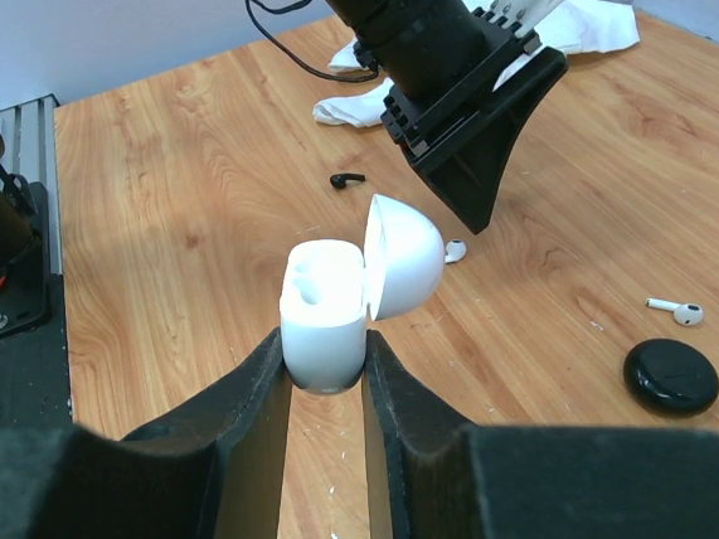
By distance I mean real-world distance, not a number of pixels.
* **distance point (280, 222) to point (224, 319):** 107 mm
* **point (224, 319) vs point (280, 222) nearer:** point (224, 319)
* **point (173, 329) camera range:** 372 mm
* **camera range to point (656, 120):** 469 mm
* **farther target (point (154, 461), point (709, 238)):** point (709, 238)
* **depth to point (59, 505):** 32 mm
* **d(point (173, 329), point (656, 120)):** 475 mm
